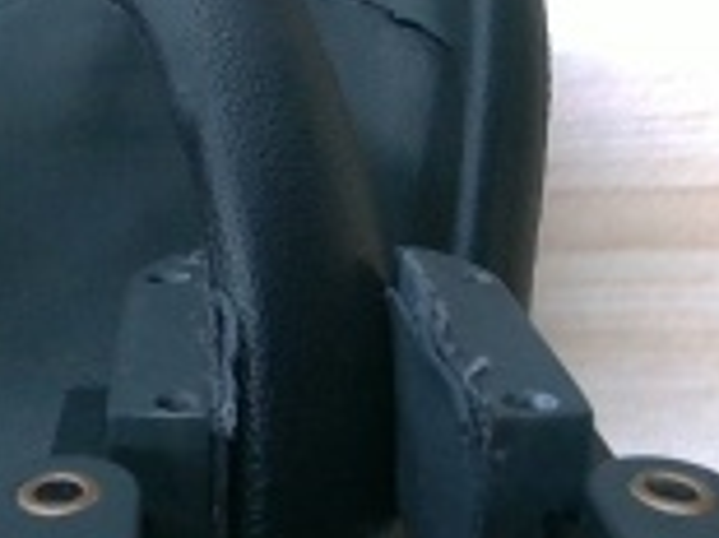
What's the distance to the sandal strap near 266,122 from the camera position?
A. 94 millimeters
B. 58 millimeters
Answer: A. 94 millimeters
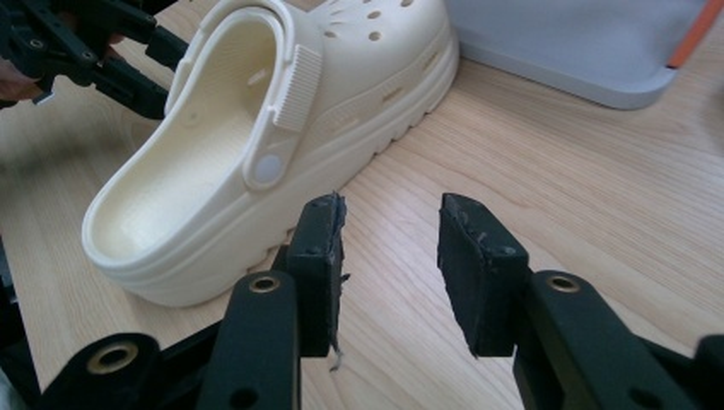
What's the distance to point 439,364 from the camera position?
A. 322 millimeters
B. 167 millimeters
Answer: B. 167 millimeters
